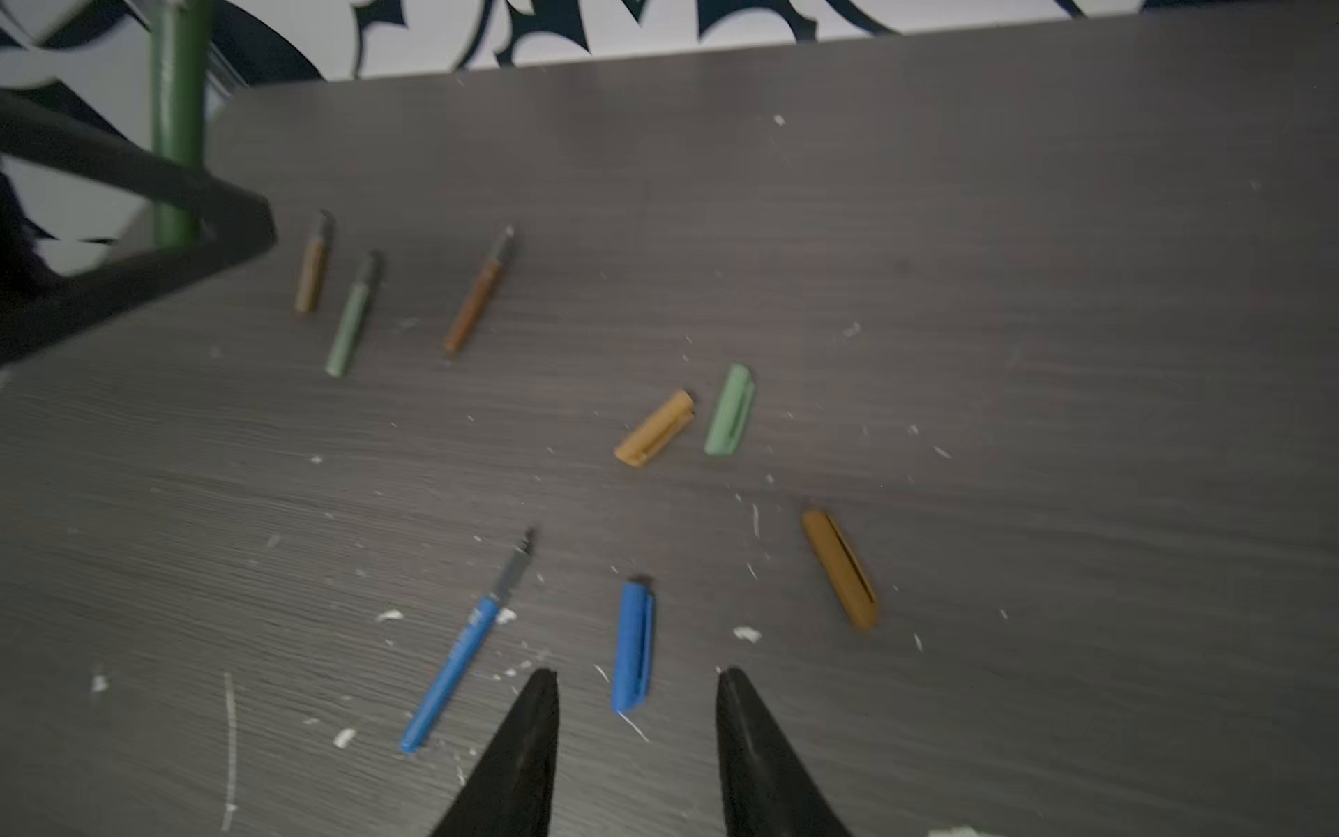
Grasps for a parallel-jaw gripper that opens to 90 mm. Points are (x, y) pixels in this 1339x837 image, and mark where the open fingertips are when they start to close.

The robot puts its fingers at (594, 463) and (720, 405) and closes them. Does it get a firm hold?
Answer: No

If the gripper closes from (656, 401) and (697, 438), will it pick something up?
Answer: Yes

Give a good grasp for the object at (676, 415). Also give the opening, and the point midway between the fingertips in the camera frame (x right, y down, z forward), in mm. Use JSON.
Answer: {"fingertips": [[640, 419], [678, 449]], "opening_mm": 34, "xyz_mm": [12, 7, 301]}

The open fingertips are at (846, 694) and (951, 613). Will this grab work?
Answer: No

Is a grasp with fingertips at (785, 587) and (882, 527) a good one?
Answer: Yes

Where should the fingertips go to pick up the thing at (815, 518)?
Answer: [[813, 582], [865, 550]]

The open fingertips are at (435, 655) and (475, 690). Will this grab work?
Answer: Yes

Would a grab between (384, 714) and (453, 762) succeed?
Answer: Yes

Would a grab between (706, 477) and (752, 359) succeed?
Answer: Yes

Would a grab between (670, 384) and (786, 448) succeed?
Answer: No

